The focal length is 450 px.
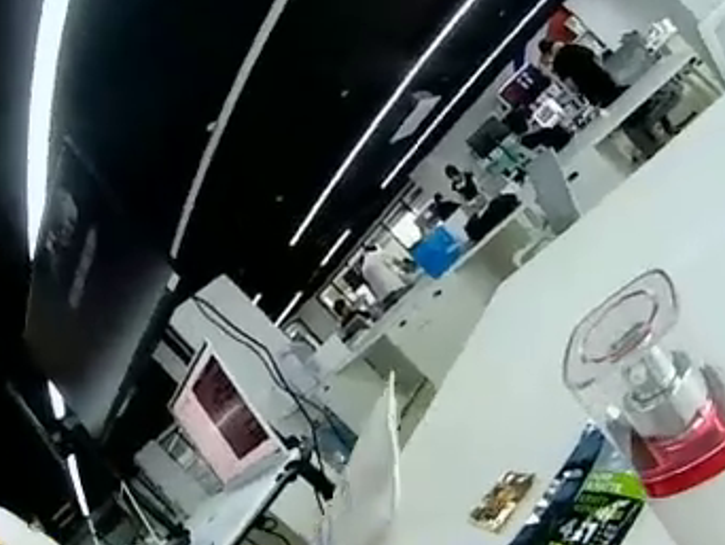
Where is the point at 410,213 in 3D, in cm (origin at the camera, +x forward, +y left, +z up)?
(611.9, -65.4, 82.7)

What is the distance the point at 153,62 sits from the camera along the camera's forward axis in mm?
2320

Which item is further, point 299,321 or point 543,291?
point 299,321

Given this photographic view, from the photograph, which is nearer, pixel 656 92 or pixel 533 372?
pixel 533 372

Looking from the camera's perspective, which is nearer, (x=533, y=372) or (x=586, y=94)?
(x=533, y=372)

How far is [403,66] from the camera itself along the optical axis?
4.591m

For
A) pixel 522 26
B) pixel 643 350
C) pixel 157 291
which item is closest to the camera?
pixel 643 350

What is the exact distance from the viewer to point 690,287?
37.0 cm

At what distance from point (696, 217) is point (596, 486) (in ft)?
1.332

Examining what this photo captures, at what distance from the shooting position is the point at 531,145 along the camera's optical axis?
3.673 m

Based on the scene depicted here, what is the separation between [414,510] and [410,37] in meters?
4.662

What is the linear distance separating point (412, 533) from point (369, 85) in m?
4.651

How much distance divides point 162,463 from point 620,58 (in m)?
6.781

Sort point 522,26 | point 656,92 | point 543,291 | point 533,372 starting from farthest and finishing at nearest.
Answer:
1. point 522,26
2. point 656,92
3. point 543,291
4. point 533,372

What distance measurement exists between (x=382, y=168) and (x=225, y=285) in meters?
2.650

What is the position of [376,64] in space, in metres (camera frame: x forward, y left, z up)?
(4.246, -0.173, 2.147)

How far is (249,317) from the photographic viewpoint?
4.936 metres

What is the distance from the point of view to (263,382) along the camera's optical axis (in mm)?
4437

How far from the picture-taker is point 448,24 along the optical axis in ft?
14.246

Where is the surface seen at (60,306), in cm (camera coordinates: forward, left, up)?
(75.7, 60.6, -4.1)

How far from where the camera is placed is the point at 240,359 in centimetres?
448.4

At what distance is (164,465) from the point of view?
5.012m

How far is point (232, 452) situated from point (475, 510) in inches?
22.10
